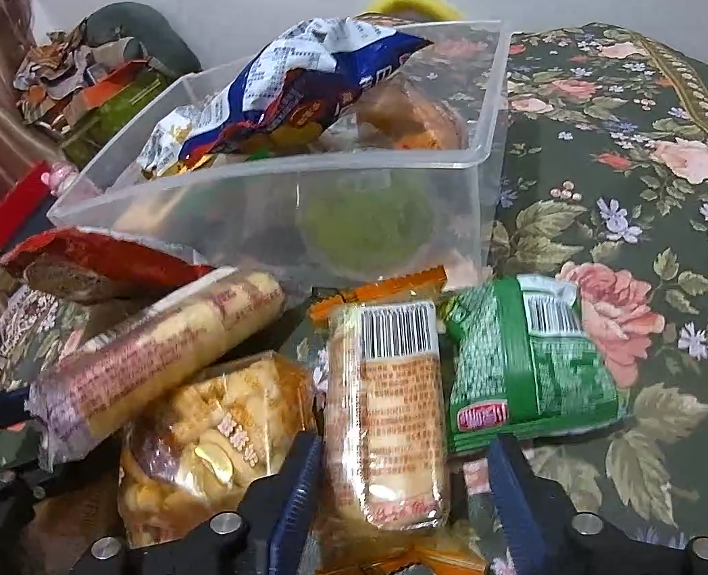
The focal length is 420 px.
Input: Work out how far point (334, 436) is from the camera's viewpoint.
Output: ~11.4 cm
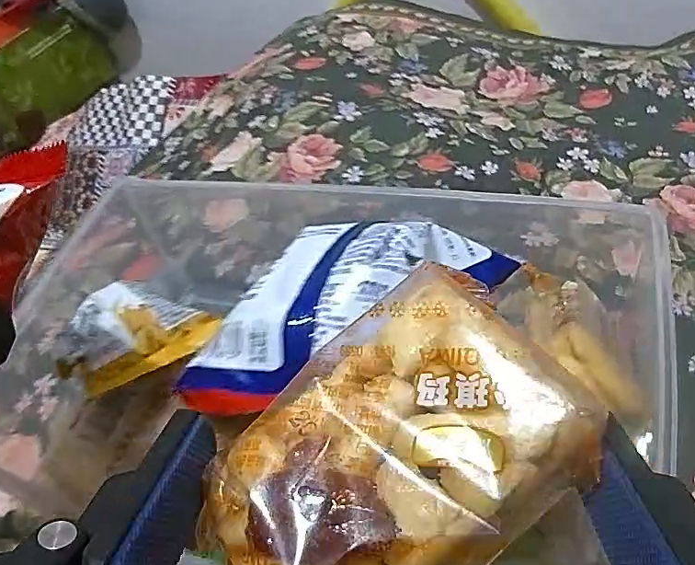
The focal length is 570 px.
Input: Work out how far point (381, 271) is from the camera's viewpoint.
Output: ~17.0 cm
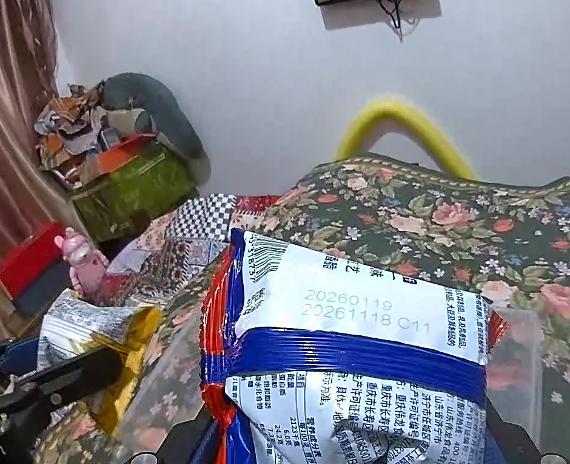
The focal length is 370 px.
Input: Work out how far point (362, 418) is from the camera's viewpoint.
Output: ~6.9 cm
